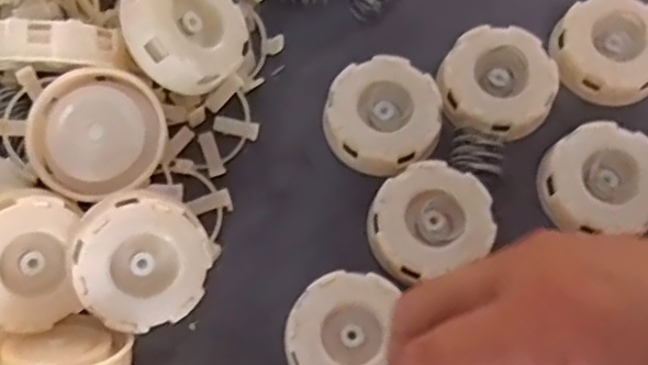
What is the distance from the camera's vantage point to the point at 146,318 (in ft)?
1.088

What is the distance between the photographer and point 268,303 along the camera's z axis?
364 mm

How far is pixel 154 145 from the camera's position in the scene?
35.1 centimetres

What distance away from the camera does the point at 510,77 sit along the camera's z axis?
0.398 meters

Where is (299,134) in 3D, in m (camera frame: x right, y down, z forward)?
(-0.014, -0.028, 0.395)

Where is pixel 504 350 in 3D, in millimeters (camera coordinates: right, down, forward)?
(57, 52, 215)

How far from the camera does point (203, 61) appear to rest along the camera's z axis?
13.75 inches

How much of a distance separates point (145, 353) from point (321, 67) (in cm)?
19.0

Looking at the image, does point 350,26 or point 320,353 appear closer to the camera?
point 320,353

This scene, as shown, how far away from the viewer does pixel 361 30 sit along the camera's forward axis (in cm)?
41.6

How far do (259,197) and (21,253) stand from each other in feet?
0.407

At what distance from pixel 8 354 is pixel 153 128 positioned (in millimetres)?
126

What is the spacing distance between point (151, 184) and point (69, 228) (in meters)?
0.049

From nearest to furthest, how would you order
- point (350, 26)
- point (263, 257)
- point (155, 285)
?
1. point (155, 285)
2. point (263, 257)
3. point (350, 26)

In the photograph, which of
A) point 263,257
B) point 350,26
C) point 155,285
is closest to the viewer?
point 155,285

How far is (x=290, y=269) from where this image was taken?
0.369 metres

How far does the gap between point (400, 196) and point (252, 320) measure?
102 mm

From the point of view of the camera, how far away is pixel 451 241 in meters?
0.361

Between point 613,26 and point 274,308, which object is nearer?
point 274,308

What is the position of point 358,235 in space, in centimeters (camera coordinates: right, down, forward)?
(1.9, 2.9, 37.6)

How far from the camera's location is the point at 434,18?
42.4cm

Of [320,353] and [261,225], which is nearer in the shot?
[320,353]

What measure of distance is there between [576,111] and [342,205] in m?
0.151
